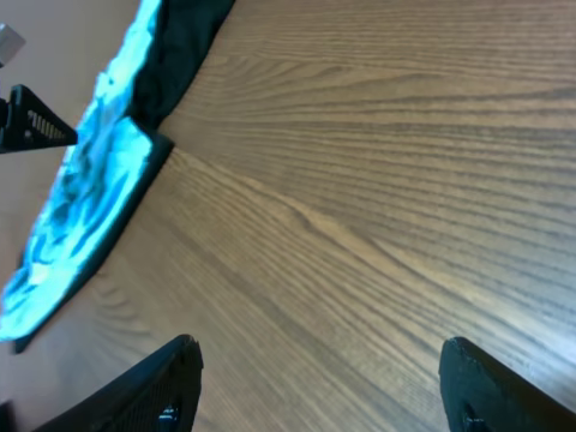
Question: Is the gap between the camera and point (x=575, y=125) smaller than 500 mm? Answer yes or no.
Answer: yes

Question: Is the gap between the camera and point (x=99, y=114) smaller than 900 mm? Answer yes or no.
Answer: yes

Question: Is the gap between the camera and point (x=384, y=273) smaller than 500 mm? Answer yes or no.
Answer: yes

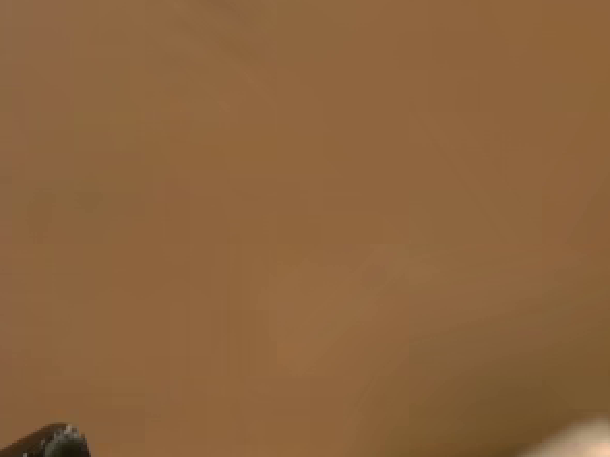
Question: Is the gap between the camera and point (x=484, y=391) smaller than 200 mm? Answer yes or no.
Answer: no

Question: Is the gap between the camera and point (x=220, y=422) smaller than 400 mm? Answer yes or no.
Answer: no

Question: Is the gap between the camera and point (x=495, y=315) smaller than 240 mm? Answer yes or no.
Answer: no

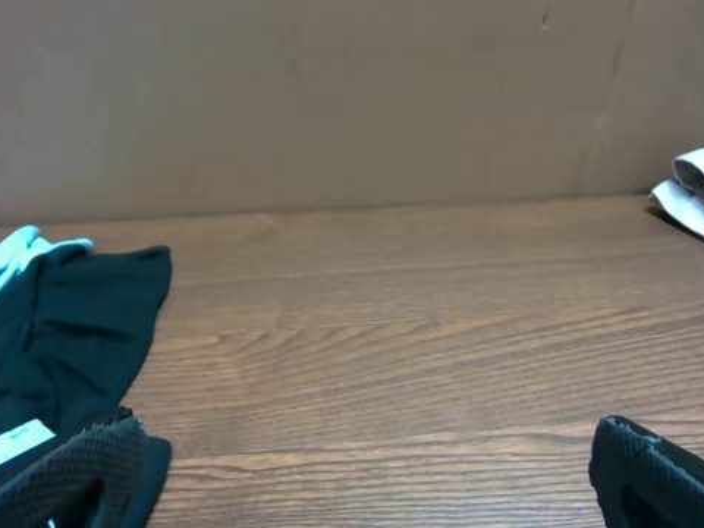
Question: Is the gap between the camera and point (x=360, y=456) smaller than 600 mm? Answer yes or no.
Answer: yes

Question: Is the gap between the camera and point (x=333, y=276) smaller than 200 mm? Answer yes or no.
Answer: no

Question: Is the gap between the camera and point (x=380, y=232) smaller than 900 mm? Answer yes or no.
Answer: yes

